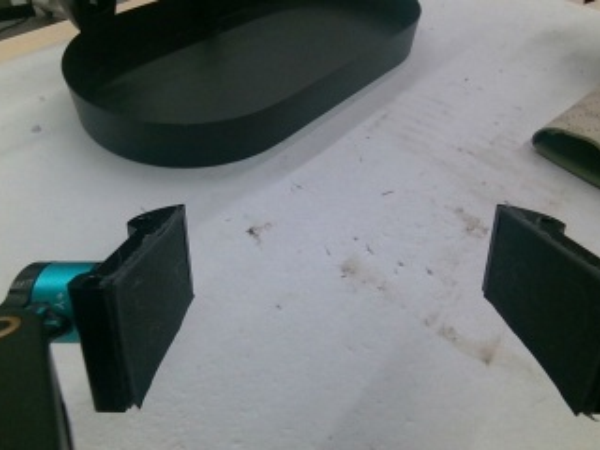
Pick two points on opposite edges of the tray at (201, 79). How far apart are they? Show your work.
True size ≈ 20.1 cm
Edges: (68, 83), (368, 83)
Apparent size = 368 - 68 = 300 px
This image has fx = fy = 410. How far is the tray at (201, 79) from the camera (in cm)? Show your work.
Distance = focal length × true size / apparent size = 410 × 20.1 / 300 = 27.5 cm
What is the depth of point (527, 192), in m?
0.243
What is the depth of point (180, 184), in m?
0.224
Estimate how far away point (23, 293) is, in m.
0.078
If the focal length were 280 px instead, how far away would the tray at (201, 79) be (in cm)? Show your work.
Distance = focal length × true size / apparent size = 280 × 20.1 / 300 = 18.8 cm
